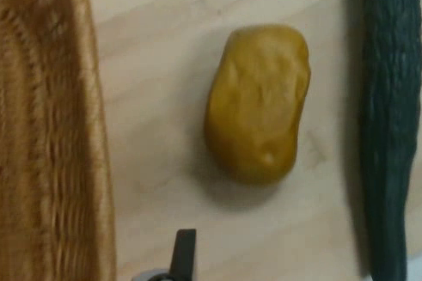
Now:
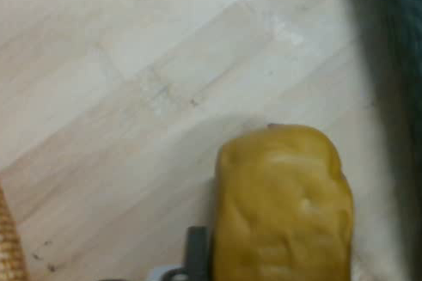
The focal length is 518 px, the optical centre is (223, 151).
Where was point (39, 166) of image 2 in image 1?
[108, 33]
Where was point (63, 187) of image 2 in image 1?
[121, 50]
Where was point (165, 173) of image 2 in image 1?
[191, 55]
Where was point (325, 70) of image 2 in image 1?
[316, 7]
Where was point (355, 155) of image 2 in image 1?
[325, 69]
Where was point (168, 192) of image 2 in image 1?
[190, 68]
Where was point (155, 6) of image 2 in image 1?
out of view
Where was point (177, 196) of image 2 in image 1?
[196, 72]
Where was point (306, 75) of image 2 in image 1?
[302, 8]
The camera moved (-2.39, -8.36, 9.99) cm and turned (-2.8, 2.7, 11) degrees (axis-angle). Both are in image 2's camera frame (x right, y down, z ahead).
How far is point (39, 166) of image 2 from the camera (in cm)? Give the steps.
Match in image 1: (108, 33)
Lens distortion: small
With the camera's turn undone = (108, 33) rotated by (2.8, -2.7, -11) degrees = (57, 32)
Shift in y = 32 − 166 = -134 px
Pixels from centre = 32 − 151 = -119 px
Depth = (focal length × move down − pixels from centre × move ahead) / shift = (518 × (-8.36) − (-119) × 9.99) / (-134) = (-4330.48 − (-1188.81)) / (-134) = -3141.67 / (-134) = 23.4 cm
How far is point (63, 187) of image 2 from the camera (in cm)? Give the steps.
Match in image 1: (121, 50)
Lens distortion: small
With the camera's turn undone = (121, 50) rotated by (2.8, -2.7, -11) degrees = (74, 47)
Shift in y = 47 − 187 = -140 px
Pixels from centre = 47 − 151 = -104 px
Depth = (focal length × move down − pixels from centre × move ahead) / shift = (518 × (-8.36) − (-104) × 9.99) / (-140) = (-4330.48 − (-1038.96)) / (-140) = -3291.52 / (-140) = 23.5 cm
